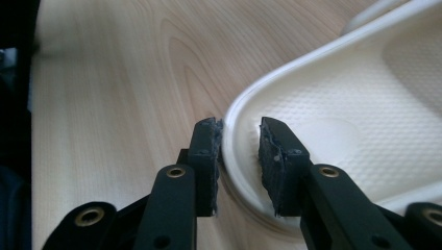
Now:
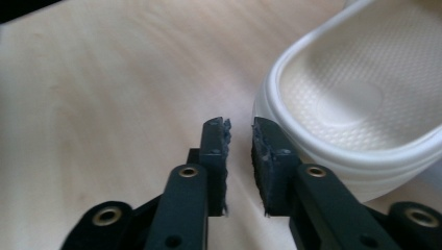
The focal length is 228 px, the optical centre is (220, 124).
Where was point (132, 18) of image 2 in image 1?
out of view
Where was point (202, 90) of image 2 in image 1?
[319, 35]
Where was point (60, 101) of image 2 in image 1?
[173, 32]
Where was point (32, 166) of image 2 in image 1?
[155, 84]
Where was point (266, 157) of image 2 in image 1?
on the gripper
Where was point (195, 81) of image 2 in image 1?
[310, 27]
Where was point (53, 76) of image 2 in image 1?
[162, 10]
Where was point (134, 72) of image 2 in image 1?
[245, 13]
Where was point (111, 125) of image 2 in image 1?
[228, 57]
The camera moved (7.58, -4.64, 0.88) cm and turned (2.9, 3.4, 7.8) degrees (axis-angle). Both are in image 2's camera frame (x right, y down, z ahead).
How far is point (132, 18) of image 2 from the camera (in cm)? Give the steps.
Match in image 1: out of view, so can't triangulate
Depth by eye ≈ 25.1 cm
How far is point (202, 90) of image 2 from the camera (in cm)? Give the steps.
Match in image 1: (319, 35)
Lens distortion: small
With the camera's turn undone = (319, 35) rotated by (-2.9, -3.4, -7.8) degrees = (290, 39)
Parallax in x = 290 - 202 = 88 px
Pixels from centre = 290 - 220 = 70 px
Depth = (focal length × move right - pixels from centre × move ahead) / parallax = (228 × 7.58 - 70 × 0.88) / 88 = (1728.24 - 61.6) / 88 = 1666.64 / 88 = 18.9 cm
